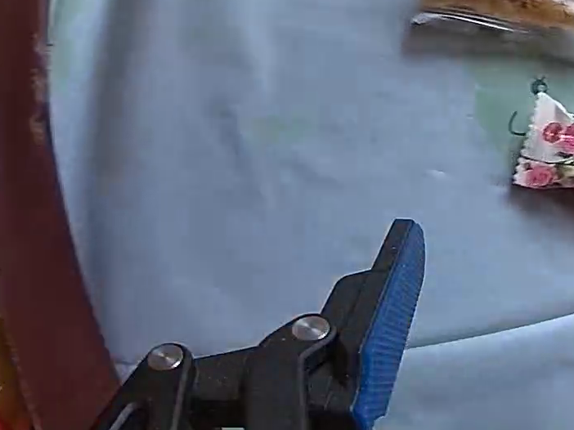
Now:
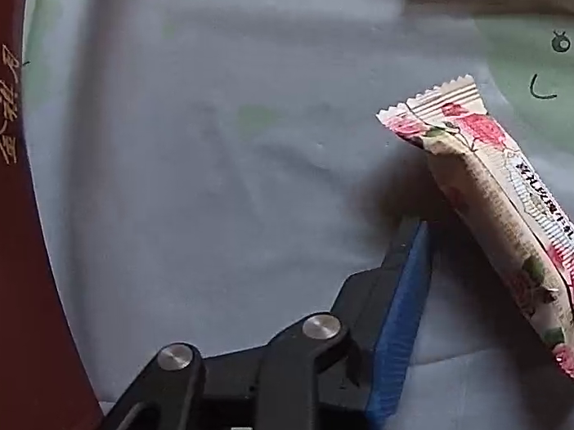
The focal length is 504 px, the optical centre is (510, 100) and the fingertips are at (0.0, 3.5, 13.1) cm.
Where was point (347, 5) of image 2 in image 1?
[355, 30]
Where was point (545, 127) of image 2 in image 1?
[518, 161]
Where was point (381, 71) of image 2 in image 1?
[383, 97]
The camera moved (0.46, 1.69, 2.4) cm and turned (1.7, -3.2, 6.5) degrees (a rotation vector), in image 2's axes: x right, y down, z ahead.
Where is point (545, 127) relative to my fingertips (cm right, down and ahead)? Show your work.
In image 1: (518, 161)
Lens distortion: small
With the camera's turn undone = (518, 161) rotated by (-1.7, 3.2, -6.5) degrees = (554, 173)
Parallax in y = 173 - 127 = 46 px
Pixels from centre = 173 - 100 = 73 px
Depth = (focal length · move down - pixels from centre · move ahead) / parallax = (504 · 1.69 - 73 · 2.4) / 46 = (851.76 - 175.2) / 46 = 676.56 / 46 = 14.7 cm
Right of the camera = (x - centre x) · depth / focal length = (545 - 510) · 14.7 / 504 = 1.0 cm
Down from the camera = (y - centre y) · depth / focal length = (127 - 100) · 14.7 / 504 = 0.8 cm
Offset = (right, down, depth) - fingertips = (1.0, 0.8, 14.7) - (0.0, 3.5, 13.1) = (1.0, -2.7, 1.6) cm
Between the fingers? no
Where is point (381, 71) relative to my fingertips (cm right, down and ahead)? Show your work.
In image 1: (383, 97)
Lens distortion: small
With the camera's turn undone = (383, 97) rotated by (-1.7, 3.2, -6.5) degrees = (414, 125)
Parallax in y = 125 - 71 = 54 px
Pixels from centre = 125 - 100 = 25 px
Depth = (focal length · move down - pixels from centre · move ahead) / parallax = (504 · 1.69 - 25 · 2.4) / 54 = (851.76 - 60) / 54 = 791.76 / 54 = 14.7 cm
Right of the camera = (x - centre x) · depth / focal length = (381 - 510) · 14.7 / 504 = -3.8 cm
Down from the camera = (y - centre y) · depth / focal length = (71 - 100) · 14.7 / 504 = -0.8 cm
Offset = (right, down, depth) - fingertips = (-3.8, -0.8, 14.7) - (0.0, 3.5, 13.1) = (-3.8, -4.3, 1.6) cm
Between the fingers? no
